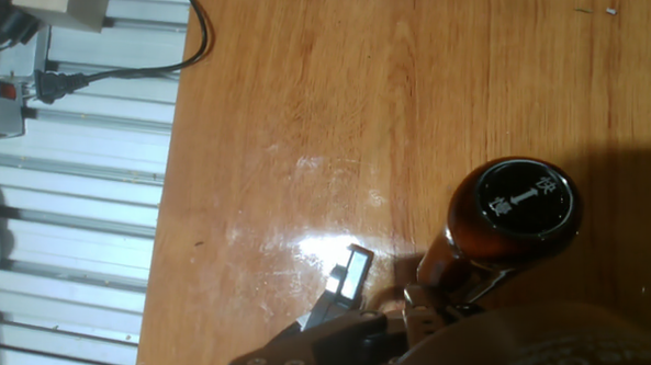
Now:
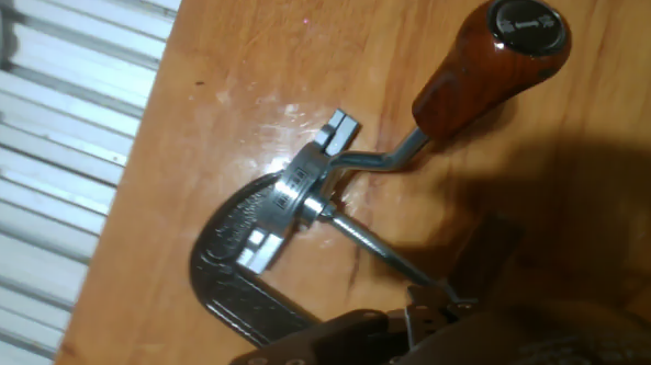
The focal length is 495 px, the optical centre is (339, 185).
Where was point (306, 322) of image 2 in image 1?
out of view
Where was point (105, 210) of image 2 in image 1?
out of view
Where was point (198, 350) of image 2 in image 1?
out of view
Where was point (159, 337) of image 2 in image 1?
out of view
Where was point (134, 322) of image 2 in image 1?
out of view
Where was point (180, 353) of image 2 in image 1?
out of view
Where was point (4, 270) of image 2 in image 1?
out of view
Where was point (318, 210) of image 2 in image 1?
out of view
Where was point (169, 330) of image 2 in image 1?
out of view
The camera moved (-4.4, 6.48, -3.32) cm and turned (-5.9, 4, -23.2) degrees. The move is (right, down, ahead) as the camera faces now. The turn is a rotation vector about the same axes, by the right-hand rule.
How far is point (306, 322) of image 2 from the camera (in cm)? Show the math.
Same point in image 1: out of view, so can't triangulate
Depth ~ 42.6 cm
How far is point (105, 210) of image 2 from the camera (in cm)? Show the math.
Same point in image 1: out of view, so can't triangulate
Depth ~ 43.9 cm
